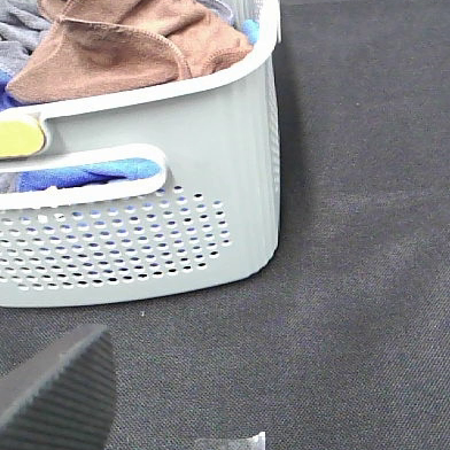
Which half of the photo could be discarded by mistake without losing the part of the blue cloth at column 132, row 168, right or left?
right
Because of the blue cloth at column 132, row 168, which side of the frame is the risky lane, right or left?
left
